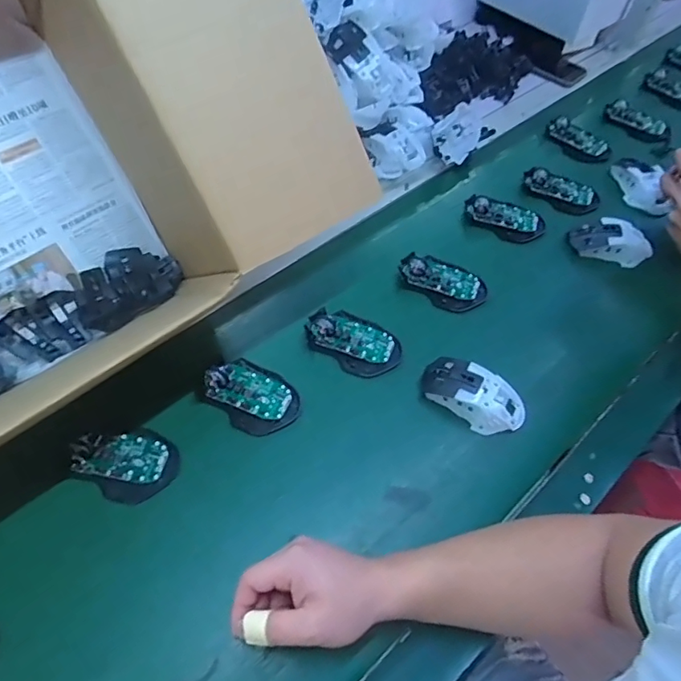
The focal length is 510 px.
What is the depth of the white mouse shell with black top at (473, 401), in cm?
56.6
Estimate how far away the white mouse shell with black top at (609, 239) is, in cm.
70.2
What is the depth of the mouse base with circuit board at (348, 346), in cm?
60.9
